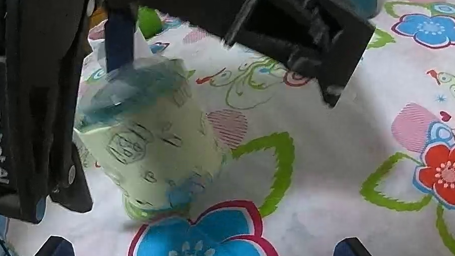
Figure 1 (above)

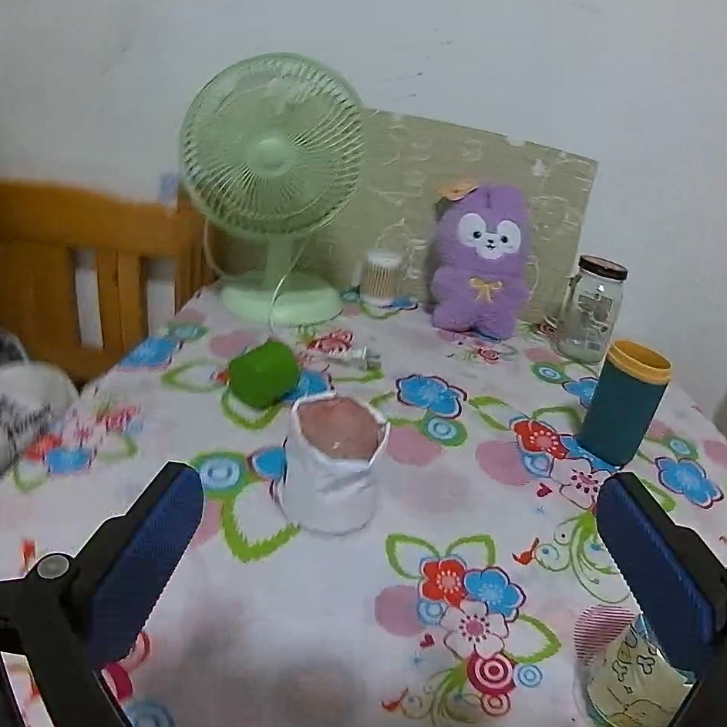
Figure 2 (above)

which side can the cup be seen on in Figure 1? Left.
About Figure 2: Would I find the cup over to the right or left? Right.
